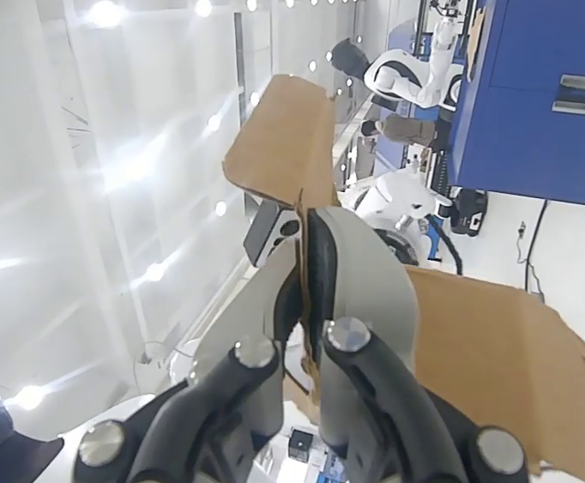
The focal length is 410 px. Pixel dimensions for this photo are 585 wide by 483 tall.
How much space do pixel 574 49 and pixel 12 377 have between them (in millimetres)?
4673

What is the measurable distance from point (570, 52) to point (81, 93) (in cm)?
432.9

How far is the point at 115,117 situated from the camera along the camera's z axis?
4.509 m

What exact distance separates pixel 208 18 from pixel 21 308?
4.376 m

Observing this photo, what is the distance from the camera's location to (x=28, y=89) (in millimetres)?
3651

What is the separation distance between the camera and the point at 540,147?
1.185 m

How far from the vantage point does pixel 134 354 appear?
5056mm

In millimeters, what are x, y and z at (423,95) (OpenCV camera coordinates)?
(708, -772, 2166)

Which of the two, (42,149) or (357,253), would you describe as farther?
(42,149)

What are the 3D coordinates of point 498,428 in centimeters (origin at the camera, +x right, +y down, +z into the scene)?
(3.7, 3.3, 7.3)

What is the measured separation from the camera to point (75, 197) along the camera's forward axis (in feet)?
13.634

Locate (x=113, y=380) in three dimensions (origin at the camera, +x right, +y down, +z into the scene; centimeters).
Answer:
(-206.7, 163.0, 479.6)

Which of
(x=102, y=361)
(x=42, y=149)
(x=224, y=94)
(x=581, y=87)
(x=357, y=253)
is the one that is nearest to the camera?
(x=357, y=253)

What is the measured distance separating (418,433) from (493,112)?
1315mm

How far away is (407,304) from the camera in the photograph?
0.315 feet

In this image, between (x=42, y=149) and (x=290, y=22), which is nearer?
(x=42, y=149)

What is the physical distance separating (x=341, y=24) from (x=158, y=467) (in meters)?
9.176

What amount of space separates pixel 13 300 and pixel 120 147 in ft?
6.455

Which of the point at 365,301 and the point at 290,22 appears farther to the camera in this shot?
the point at 290,22

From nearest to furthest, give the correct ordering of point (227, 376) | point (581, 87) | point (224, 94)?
1. point (227, 376)
2. point (581, 87)
3. point (224, 94)

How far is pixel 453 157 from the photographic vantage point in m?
1.470

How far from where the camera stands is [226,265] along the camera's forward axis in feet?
21.360

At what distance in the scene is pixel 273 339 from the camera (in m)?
0.093
